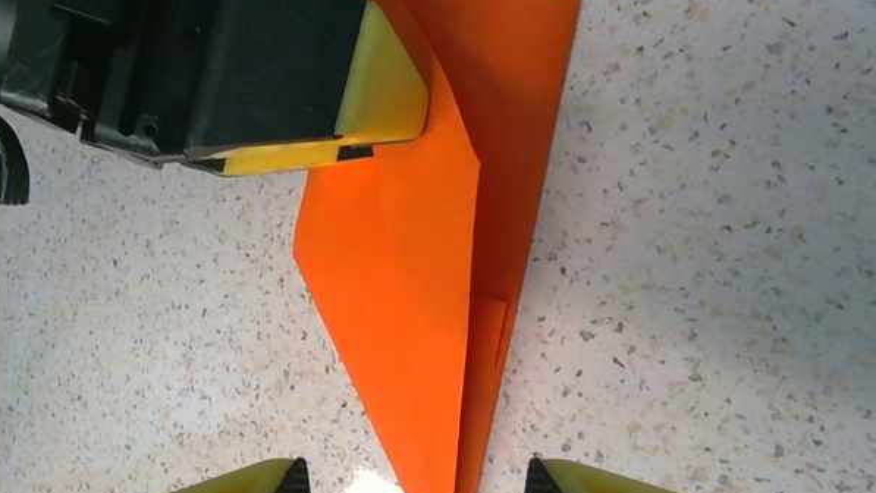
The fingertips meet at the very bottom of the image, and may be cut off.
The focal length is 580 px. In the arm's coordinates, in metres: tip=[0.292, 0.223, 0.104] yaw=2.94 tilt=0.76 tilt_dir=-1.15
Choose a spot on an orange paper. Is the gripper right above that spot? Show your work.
Orange paper: at (414, 232)
Where the gripper would land: (567, 422)
Offset right in the picture ~ -0.040 m
Offset up in the picture ~ 0.059 m
Picture right, in the arm's axes = (cos(yaw), sin(yaw)) = (cos(2.94), sin(2.94)) = (-0.980, 0.200)
Picture up, in the arm's axes = (-sin(yaw), cos(yaw)) = (-0.200, -0.980)
Move = offset right * picture right + offset up * picture up = -0.040 * (-0.980, 0.200) + 0.059 * (-0.200, -0.980) = (0.027, -0.066) m
Goal = tip + move = (0.292, 0.223) + (0.027, -0.066) = (0.319, 0.157) m
Length of the move = sqrt(0.027**2 + (-0.066)**2) = 0.071 m
Lined up (within 0.02 m)? 0.071 >= 0.02, so no
